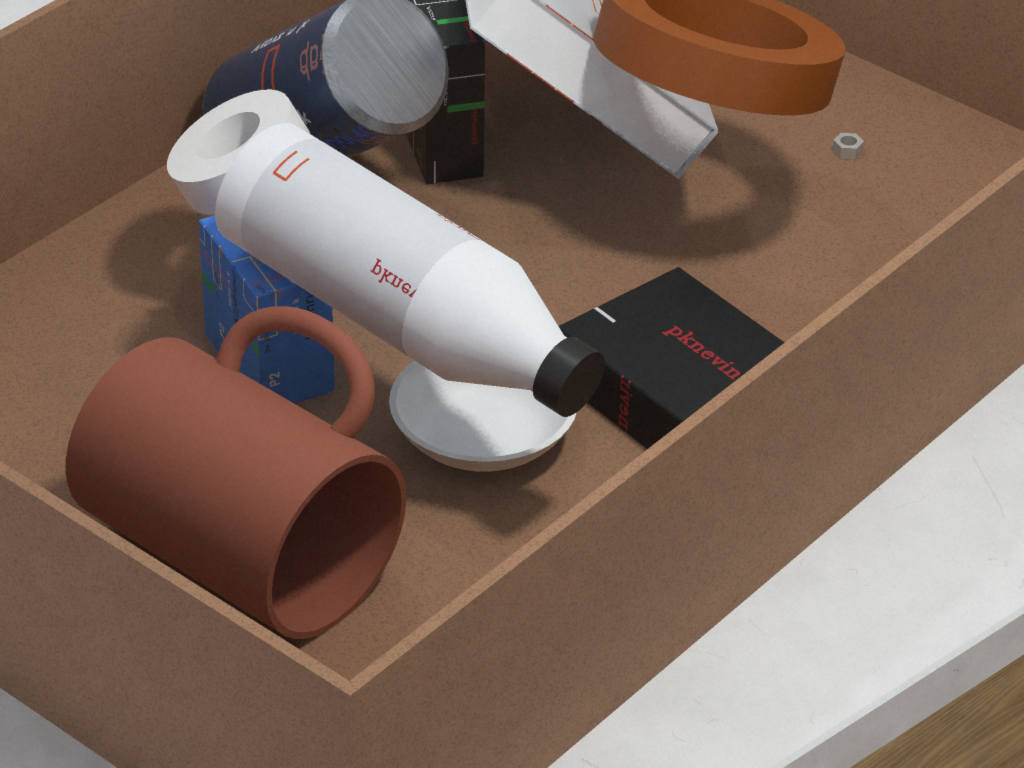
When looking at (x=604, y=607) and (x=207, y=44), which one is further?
(x=207, y=44)

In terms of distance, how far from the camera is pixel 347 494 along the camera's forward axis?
1294 millimetres

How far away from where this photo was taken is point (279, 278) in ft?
4.422

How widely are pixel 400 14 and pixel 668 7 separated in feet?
0.406

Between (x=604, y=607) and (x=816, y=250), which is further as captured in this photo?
(x=816, y=250)

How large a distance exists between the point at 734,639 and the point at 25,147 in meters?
0.410

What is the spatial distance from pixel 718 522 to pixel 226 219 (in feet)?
0.822

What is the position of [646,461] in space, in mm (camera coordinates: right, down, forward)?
(50, 29, 1178)

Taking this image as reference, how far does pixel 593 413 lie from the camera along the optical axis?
1.383m

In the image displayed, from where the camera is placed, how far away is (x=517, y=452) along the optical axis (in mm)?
1356

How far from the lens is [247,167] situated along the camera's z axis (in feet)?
4.328

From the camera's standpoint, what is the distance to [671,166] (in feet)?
4.756

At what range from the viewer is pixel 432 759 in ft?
3.756

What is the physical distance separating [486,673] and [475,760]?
41mm

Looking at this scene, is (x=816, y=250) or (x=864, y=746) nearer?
(x=864, y=746)

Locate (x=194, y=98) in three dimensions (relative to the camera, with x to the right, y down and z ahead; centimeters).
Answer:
(-15.3, -13.7, 152.0)

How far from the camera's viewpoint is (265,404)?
1.260m
